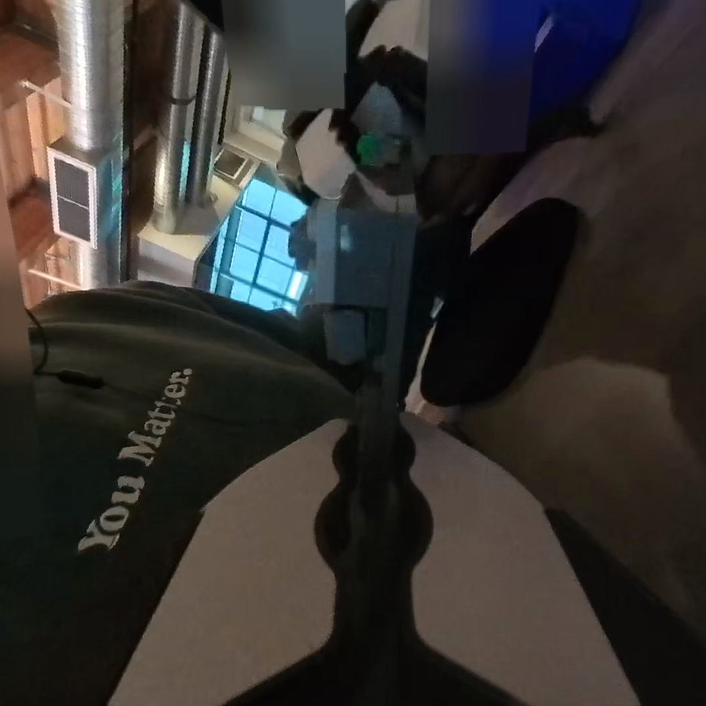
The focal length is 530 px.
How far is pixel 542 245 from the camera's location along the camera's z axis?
1.041 feet

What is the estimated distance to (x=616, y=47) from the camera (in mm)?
362

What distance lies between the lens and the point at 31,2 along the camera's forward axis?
4.25 metres

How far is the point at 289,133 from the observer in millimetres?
309

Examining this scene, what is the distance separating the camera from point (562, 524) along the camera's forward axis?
0.09 metres

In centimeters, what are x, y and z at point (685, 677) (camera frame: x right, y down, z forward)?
(4.2, 4.1, 5.8)

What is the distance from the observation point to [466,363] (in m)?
0.35

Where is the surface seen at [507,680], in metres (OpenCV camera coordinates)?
(0.019, 0.041, 0.059)

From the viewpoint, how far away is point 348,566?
220 millimetres

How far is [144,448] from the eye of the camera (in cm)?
26.3

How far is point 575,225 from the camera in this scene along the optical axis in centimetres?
31.3

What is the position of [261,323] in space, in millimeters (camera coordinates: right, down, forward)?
(-70, -16, 433)
